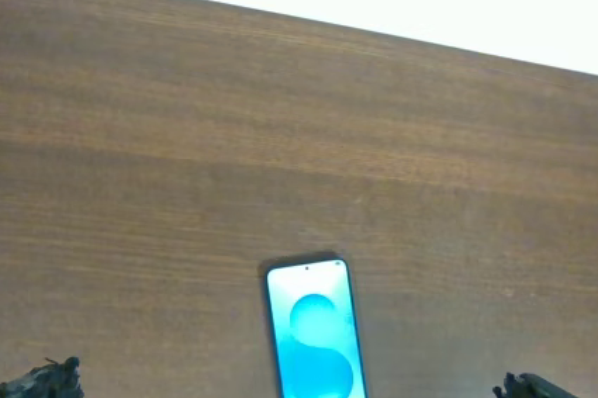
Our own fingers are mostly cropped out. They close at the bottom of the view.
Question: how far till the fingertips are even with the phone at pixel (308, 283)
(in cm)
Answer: The axial distance from the jaws to the phone at pixel (308, 283) is 26.8 centimetres.

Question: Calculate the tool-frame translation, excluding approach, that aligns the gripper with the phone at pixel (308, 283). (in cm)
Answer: In gripper coordinates, pointing the fingers straight at the phone at pixel (308, 283) calls for a shift of 0.9 centimetres right and 14.2 centimetres down.

